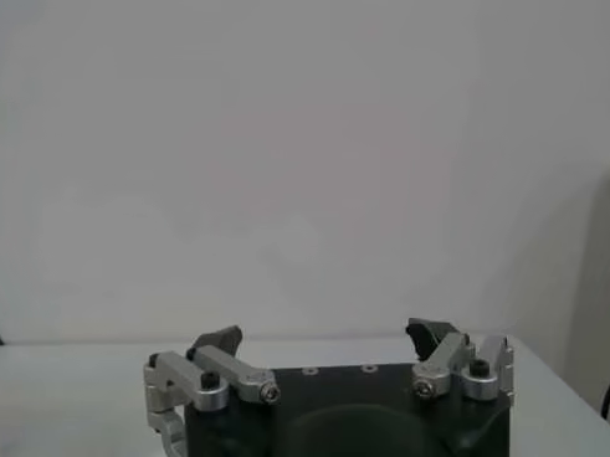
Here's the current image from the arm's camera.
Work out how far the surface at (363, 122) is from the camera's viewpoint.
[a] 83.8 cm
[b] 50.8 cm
b

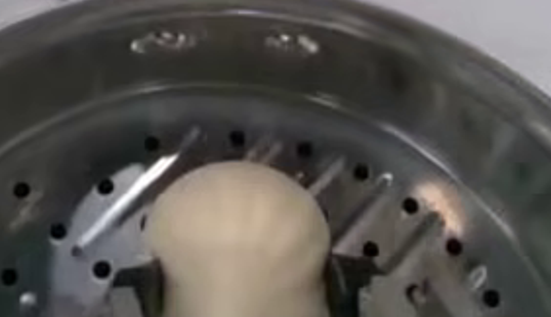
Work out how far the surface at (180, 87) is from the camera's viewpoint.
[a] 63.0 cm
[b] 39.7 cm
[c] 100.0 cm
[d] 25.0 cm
d

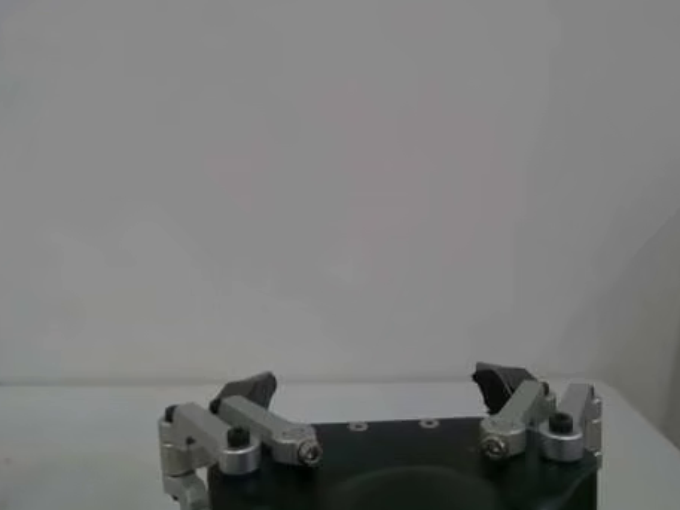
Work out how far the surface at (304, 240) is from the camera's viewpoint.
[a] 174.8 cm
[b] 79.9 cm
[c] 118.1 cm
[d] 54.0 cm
d

